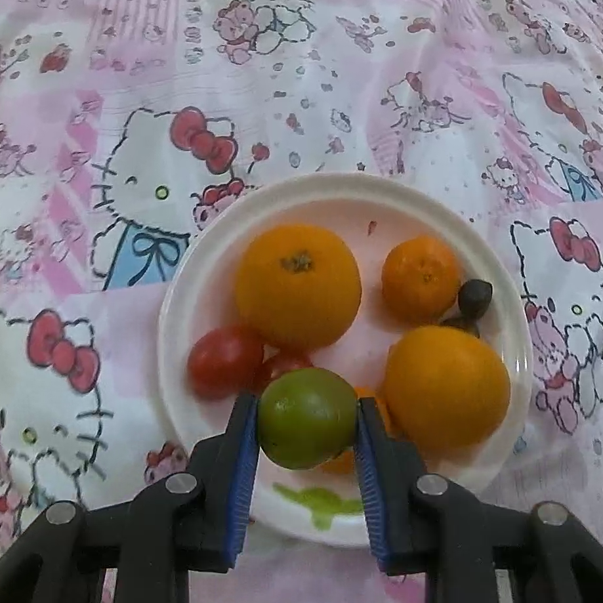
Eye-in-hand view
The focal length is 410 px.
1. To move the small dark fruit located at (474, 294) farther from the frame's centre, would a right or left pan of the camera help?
left
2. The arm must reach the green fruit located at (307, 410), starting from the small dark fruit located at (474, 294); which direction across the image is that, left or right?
left
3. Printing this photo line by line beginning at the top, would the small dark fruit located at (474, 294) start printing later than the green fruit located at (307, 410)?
no
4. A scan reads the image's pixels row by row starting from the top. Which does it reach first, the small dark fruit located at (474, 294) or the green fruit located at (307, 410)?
the small dark fruit
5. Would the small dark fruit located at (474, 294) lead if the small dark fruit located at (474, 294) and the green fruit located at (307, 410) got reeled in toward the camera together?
no
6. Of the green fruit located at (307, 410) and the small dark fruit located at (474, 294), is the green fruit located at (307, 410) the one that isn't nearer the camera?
no
